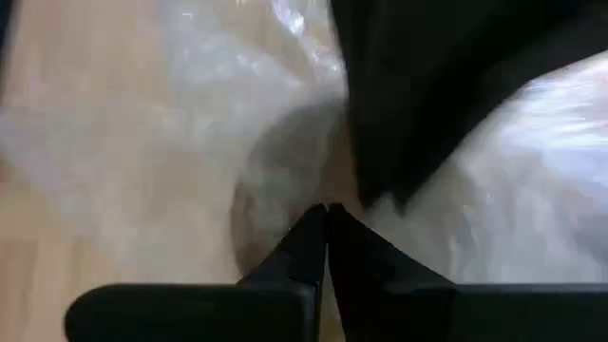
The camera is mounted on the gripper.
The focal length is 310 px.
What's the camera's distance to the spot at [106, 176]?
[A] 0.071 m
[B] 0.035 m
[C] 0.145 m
[C] 0.145 m
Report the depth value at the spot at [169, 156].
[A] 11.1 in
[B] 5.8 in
[B] 5.8 in
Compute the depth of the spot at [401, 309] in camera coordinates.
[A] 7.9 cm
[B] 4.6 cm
[B] 4.6 cm
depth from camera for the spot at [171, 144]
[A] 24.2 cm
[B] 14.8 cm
[B] 14.8 cm
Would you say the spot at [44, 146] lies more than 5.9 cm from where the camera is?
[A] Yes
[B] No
[A] Yes
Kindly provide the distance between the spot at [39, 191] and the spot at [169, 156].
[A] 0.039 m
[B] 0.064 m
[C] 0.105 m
[B] 0.064 m
